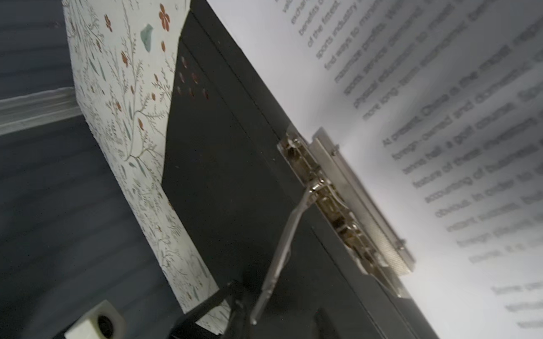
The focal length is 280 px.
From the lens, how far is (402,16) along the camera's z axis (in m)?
0.091

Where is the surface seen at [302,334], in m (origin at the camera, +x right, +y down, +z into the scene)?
(0.025, 0.123, 0.224)

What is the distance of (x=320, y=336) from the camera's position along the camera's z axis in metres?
0.084

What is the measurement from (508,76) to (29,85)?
2.604ft

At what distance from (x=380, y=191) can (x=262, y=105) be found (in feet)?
0.260

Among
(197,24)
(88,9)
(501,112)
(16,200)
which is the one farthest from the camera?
(16,200)

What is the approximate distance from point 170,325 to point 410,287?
0.644m

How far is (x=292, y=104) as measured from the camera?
0.143m

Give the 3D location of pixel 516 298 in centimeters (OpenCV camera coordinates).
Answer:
(8.6, 4.3, 9.5)

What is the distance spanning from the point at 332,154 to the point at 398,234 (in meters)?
0.045

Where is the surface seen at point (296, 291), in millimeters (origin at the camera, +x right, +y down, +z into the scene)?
(19, 85, 209)

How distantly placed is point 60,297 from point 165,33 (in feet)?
1.917

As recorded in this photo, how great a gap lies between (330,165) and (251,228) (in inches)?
4.27

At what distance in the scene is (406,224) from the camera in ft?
0.387

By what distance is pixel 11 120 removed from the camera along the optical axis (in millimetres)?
618

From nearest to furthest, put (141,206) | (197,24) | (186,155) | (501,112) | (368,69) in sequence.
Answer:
(501,112), (368,69), (197,24), (186,155), (141,206)

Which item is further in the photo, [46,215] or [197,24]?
[46,215]

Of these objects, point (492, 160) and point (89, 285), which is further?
point (89, 285)

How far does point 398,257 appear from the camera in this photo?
12.5 cm

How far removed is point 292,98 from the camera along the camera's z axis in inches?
5.58

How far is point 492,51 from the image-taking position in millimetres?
77

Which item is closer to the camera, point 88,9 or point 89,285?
point 88,9

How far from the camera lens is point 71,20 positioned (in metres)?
0.426
